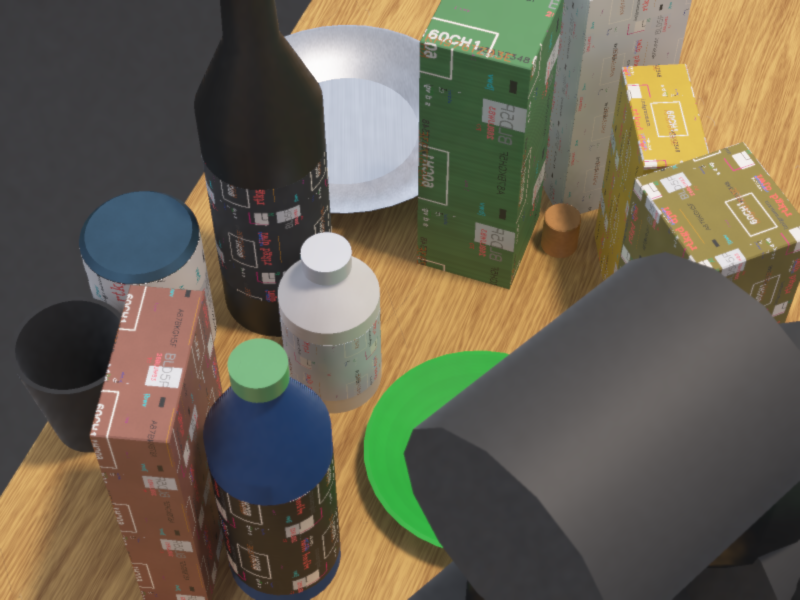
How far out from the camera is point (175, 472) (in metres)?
0.74

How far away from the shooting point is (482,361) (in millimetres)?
950

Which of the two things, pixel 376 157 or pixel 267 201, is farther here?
pixel 376 157

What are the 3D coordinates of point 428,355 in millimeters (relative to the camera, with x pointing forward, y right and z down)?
(977, 19, 37)

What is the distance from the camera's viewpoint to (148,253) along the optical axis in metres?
0.89

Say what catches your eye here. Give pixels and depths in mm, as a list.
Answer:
- bottle [332, 323]: 876 mm
- box [484, 133]: 896 mm

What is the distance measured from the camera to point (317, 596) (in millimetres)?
872

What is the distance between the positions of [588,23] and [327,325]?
0.803ft

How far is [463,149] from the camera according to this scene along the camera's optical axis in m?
0.91

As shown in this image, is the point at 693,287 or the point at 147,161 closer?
the point at 693,287

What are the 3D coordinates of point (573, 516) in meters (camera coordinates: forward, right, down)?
(0.457, 0.054, 0.068)

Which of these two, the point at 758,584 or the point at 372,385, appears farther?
the point at 372,385

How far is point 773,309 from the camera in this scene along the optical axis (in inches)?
32.31

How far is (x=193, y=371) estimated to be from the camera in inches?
29.99

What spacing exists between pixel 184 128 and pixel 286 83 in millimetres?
1175

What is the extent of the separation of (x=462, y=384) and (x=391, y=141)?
0.23m

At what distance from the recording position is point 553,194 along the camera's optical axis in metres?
1.05

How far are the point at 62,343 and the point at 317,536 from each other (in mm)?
222
